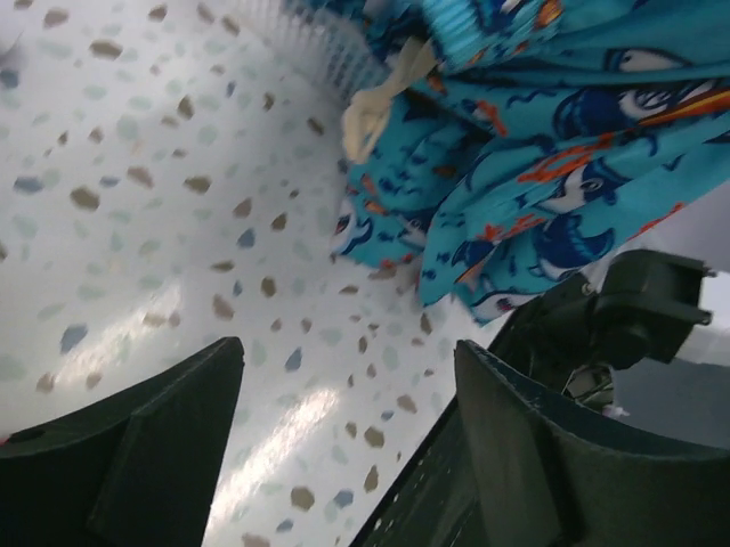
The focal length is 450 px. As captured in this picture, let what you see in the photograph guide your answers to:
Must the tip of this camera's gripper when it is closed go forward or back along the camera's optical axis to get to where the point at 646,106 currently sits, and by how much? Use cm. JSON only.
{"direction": "forward", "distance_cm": 3.7}

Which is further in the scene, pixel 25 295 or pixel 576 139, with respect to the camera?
pixel 25 295

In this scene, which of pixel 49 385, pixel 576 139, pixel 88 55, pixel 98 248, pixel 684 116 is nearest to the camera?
pixel 684 116

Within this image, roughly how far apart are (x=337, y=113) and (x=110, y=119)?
197mm

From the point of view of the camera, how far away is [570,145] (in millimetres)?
216

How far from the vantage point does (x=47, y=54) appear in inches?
12.73

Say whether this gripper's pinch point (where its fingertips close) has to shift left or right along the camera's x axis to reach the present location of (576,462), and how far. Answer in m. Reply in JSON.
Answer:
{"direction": "right", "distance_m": 0.038}

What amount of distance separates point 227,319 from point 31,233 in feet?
0.446

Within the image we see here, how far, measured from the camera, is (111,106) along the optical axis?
0.334m

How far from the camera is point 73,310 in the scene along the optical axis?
28.3 cm

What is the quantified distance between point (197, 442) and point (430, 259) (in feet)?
0.768

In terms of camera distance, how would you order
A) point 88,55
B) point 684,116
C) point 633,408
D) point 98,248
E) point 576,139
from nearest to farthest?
1. point 684,116
2. point 576,139
3. point 98,248
4. point 88,55
5. point 633,408

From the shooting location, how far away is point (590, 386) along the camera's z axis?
18.65 inches

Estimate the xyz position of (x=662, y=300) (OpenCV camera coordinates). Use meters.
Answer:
(0.223, 0.018, 0.339)

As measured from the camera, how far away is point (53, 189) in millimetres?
298

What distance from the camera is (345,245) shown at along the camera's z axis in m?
0.382

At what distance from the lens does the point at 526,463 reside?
8.4cm

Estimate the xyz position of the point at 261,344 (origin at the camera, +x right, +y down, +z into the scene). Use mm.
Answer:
(-83, 51, 333)

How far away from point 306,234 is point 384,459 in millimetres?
195

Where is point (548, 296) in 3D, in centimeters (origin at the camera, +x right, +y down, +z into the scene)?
(19.1, 2.1, 48.2)

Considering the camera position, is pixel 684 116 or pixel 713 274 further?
pixel 713 274

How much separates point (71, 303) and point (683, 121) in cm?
34.8

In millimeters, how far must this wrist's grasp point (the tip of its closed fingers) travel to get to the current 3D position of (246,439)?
199

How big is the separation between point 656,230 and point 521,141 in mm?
510

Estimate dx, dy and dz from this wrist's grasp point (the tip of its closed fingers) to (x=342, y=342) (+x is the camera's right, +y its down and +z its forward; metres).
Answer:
(-0.016, 0.029, 0.216)

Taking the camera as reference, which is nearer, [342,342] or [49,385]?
[49,385]

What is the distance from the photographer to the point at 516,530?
0.293 ft
